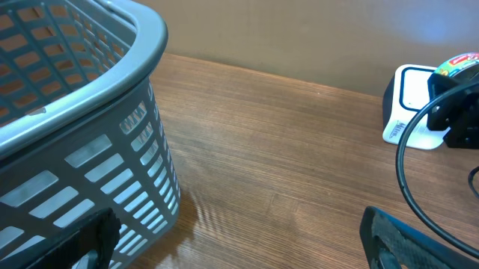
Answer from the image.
- Which direction, left or right, aligns the end effector with the basket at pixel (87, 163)? Tell me briefly.
- Left!
- The basket — how far ahead of the fingertips along the approach axis (mm)? A rough figure will do. Tell me briefly.
- About 63 mm, forward only.
